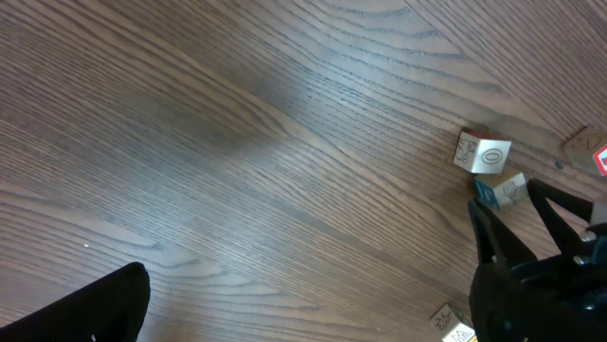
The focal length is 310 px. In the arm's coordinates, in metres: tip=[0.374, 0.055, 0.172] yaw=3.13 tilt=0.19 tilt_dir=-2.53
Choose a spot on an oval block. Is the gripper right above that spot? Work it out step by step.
Oval block: at (490, 155)
Going straight down, the gripper lands at: (272, 139)
Offset right in the picture ≈ 0.185 m
Offset up in the picture ≈ -0.011 m
Picture right, in the arm's axes = (cos(yaw), sin(yaw)) = (cos(3.13), sin(3.13)) = (-1.000, 0.012)
Picture up, in the arm's axes = (-sin(yaw), cos(yaw)) = (-0.012, -1.000)
Move = offset right × picture right + offset up × picture up = 0.185 × (-1.000, 0.012) + (-0.011) × (-0.012, -1.000) = (-0.185, 0.013) m
New position = tip + move = (0.374, 0.055) + (-0.185, 0.013) = (0.189, 0.068) m
Length of the move = √((-0.185)² + 0.013²) = 0.185 m
Lined up (within 0.02 m)? 0.185 ≥ 0.02, so no
